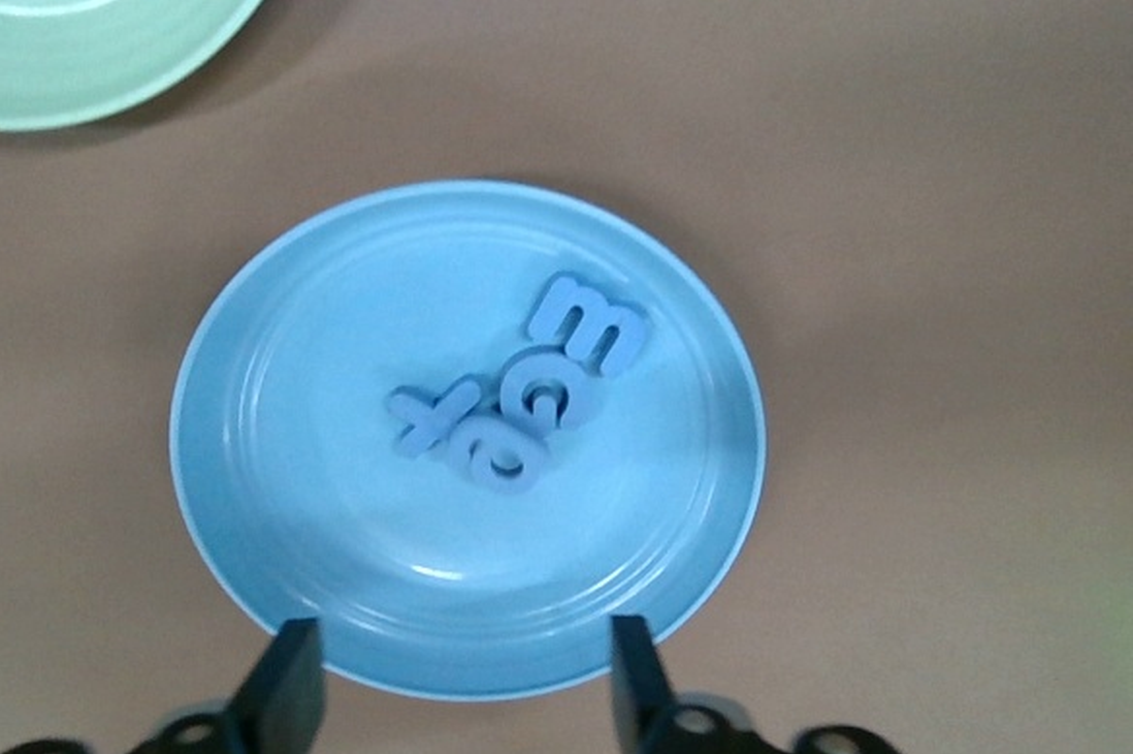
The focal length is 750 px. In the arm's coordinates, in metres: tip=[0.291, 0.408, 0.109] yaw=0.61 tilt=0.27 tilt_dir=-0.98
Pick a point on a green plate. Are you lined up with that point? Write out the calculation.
Green plate: at (43, 16)
Where the gripper would land: (482, 433)
Gap right in the picture ≈ -0.119 m
Gap up in the picture ≈ 0.131 m
Picture right, in the arm's axes = (cos(yaw), sin(yaw)) = (cos(0.61), sin(0.61)) = (0.820, 0.573)
Picture up, in the arm's axes = (-sin(yaw), cos(yaw)) = (-0.573, 0.820)
Move = gap right × picture right + gap up × picture up = -0.119 × (0.820, 0.573) + 0.131 × (-0.573, 0.820) = (-0.173, 0.039) m
Target = tip + move = (0.291, 0.408) + (-0.173, 0.039) = (0.118, 0.447) m
Length of the move = √((-0.173)² + 0.039²) = 0.177 m
Lined up (within 0.02 m)? 0.177 ≥ 0.02, so no
